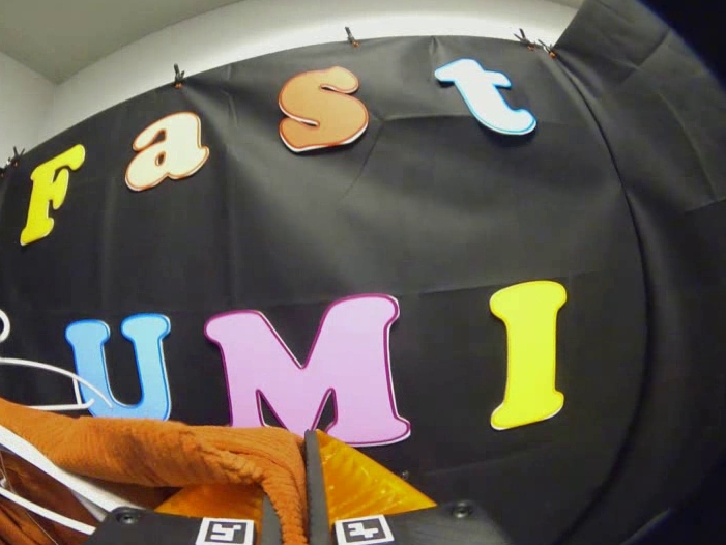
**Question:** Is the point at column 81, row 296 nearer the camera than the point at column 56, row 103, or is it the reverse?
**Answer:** The point at column 81, row 296, by the look of it.

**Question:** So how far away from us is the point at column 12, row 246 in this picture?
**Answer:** That's 0.57 metres.

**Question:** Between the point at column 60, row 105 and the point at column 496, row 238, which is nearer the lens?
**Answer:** Closer: the point at column 496, row 238

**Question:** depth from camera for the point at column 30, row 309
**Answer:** 0.54 metres.

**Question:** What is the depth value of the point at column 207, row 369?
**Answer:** Roughly 0.54 metres from the viewpoint.

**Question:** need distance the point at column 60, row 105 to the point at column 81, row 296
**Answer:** I'd say 1.79 metres.

